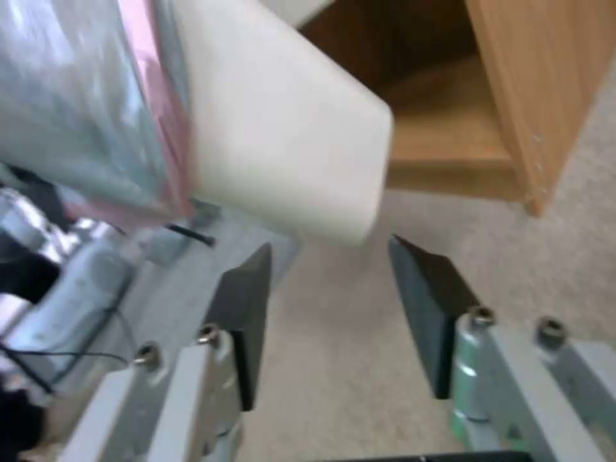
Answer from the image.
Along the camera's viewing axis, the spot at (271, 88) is 22.1 cm out.
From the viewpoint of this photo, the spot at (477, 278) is 39.3 cm away.
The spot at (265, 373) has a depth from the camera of 55.1 cm.
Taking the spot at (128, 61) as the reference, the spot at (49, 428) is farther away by 76.0 cm.
